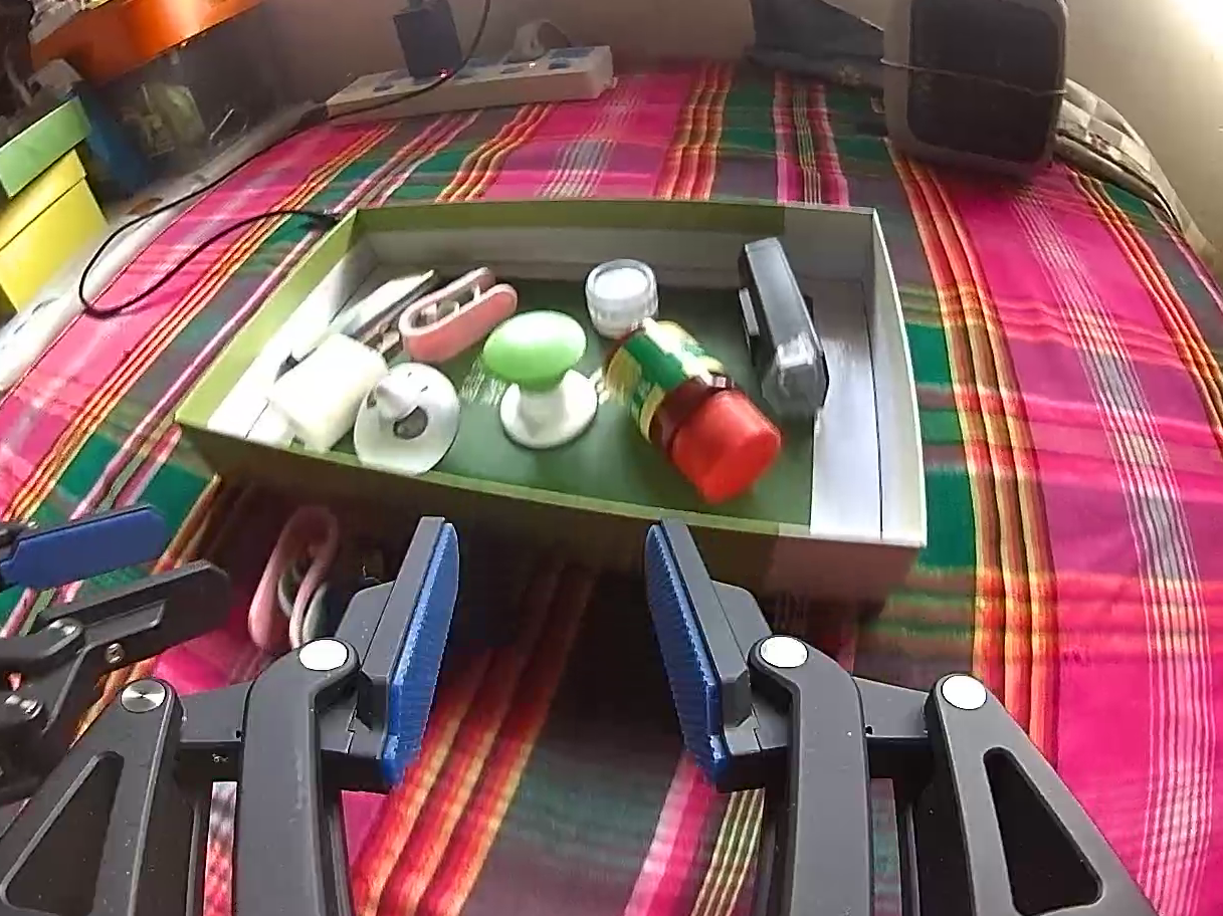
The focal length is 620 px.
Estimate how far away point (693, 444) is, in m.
0.167
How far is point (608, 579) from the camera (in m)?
0.170
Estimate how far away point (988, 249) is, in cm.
24.5
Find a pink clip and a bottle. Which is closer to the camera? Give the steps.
Pink clip: pixel (462, 311), depth ~ 23.9 cm
Bottle: pixel (680, 398), depth ~ 17.3 cm
Depths: 17.3 < 23.9
Closer to the camera: bottle
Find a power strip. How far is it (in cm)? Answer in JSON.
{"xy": [569, 71], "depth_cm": 43.4}
